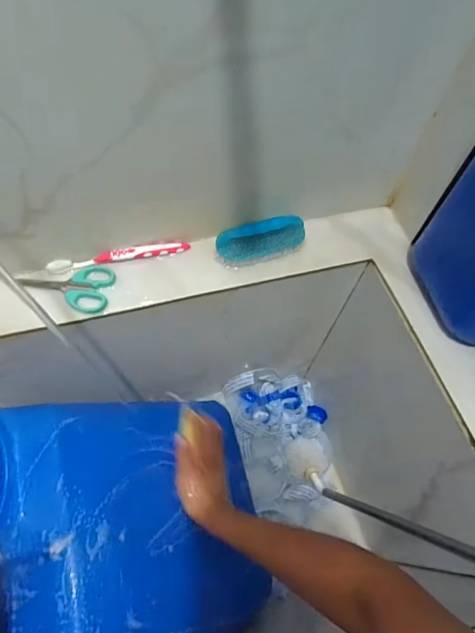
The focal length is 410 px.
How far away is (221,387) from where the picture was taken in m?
0.834

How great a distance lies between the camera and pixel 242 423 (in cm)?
79.8

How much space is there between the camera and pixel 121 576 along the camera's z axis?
418 millimetres

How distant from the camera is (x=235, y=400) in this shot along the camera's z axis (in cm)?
85.1

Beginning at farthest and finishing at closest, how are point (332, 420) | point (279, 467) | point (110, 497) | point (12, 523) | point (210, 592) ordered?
point (332, 420)
point (279, 467)
point (210, 592)
point (110, 497)
point (12, 523)

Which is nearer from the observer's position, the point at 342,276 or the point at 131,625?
the point at 131,625

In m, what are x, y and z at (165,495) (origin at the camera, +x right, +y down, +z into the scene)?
(-0.089, 0.222, 0.504)

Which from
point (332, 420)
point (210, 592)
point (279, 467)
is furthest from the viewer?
point (332, 420)

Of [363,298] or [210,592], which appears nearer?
[210,592]

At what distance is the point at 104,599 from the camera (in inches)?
15.73

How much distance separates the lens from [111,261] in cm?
53.3

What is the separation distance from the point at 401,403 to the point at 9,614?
691 mm

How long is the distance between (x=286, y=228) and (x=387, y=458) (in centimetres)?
55.1

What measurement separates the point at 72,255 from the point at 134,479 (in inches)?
11.74

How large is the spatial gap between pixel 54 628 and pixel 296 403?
0.559 metres

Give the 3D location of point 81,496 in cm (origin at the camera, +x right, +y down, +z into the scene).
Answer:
(-16.3, 18.8, 42.6)

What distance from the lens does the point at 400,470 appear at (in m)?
0.807

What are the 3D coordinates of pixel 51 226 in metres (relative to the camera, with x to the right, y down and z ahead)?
(-0.219, -0.106, 0.479)

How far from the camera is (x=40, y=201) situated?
442 millimetres

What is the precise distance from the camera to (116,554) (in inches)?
16.66

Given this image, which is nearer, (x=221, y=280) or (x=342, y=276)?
(x=221, y=280)

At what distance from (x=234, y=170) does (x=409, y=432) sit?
0.609 metres

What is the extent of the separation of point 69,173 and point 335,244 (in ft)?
1.154
